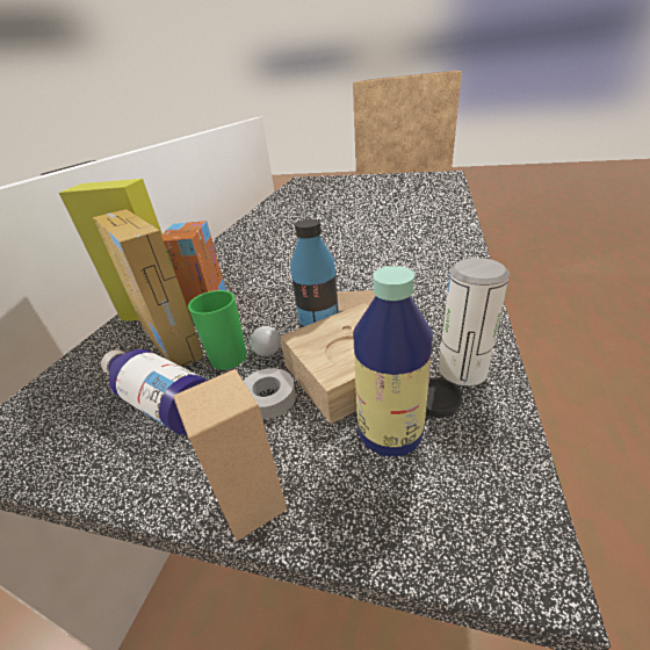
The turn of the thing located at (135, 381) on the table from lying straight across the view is 34°.
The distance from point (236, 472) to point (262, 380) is 17.1 centimetres.
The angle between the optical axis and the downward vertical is 56°.
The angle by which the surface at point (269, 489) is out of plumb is 0°.
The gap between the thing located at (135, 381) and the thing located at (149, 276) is 1.3 centimetres.
